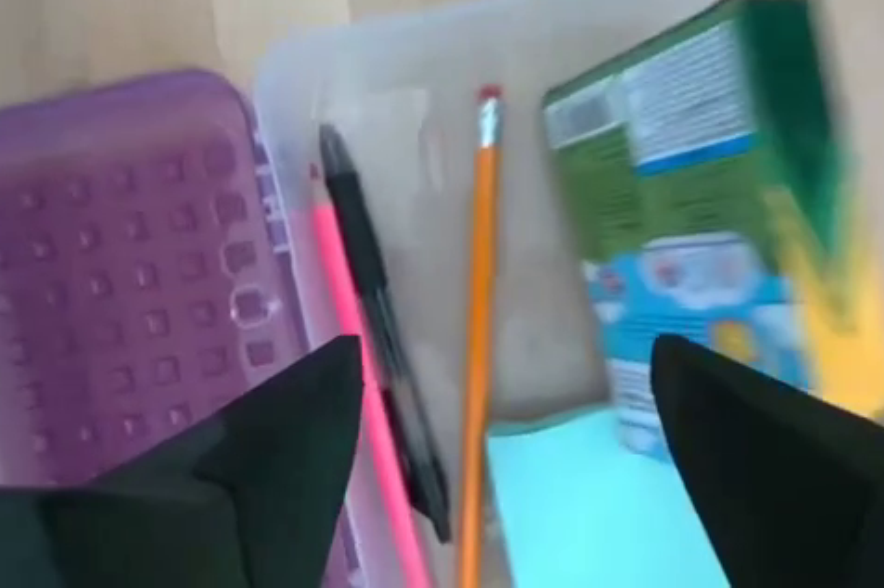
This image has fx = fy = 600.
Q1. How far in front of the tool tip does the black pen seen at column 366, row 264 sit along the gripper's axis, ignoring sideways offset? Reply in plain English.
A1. 7.7 centimetres.

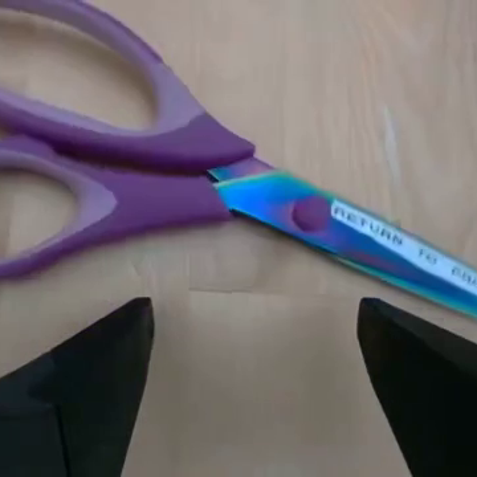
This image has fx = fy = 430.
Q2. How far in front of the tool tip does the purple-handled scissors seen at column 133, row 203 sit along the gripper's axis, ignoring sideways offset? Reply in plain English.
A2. 0.8 centimetres.

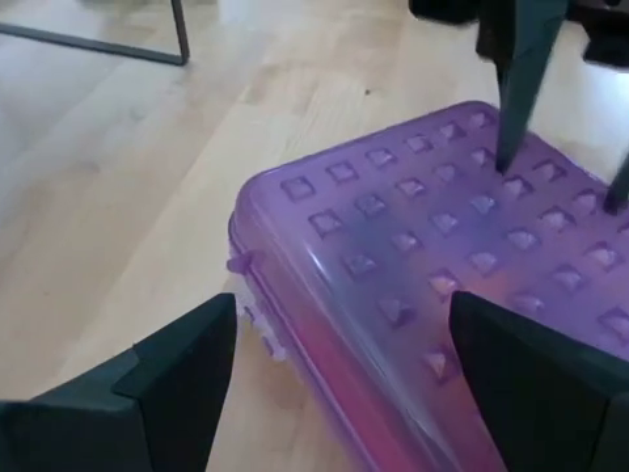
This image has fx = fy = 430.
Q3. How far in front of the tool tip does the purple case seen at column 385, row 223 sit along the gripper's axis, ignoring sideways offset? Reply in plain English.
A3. 2.9 centimetres.

